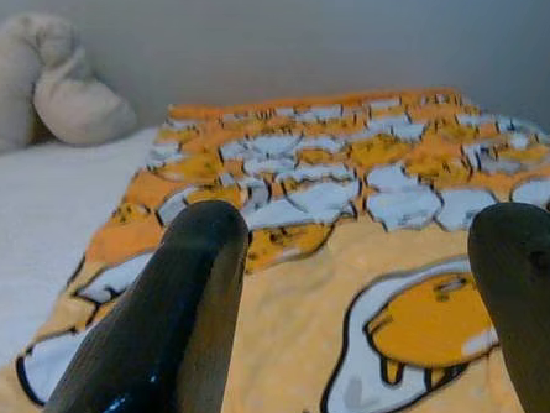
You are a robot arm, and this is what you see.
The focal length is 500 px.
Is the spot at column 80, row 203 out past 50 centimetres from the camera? yes
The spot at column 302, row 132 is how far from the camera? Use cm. 106.2 centimetres
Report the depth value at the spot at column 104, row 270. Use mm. 585 millimetres
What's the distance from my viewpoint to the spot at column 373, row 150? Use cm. 91.3 centimetres
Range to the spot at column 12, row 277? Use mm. 622 millimetres
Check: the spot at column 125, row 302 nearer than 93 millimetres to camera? yes
